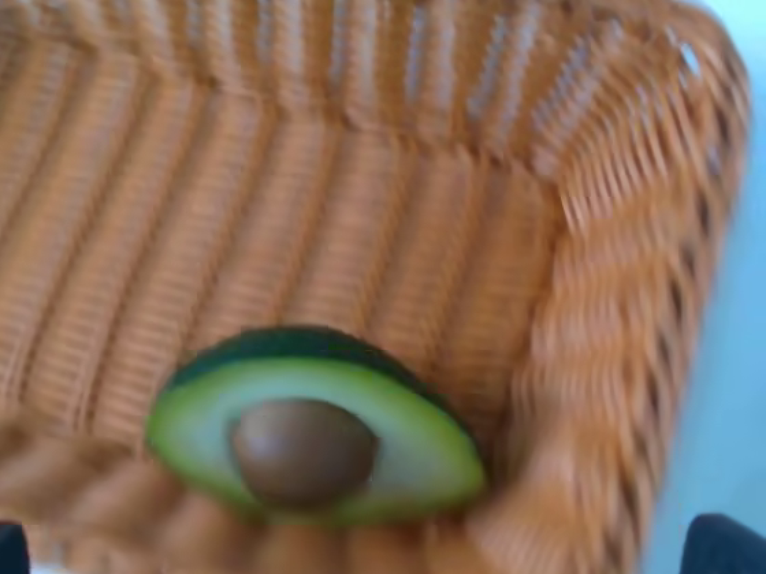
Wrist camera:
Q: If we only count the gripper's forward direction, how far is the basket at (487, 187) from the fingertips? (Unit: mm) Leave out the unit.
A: 167
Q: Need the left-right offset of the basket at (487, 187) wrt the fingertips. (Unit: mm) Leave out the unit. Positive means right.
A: +49
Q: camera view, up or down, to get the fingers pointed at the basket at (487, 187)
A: up
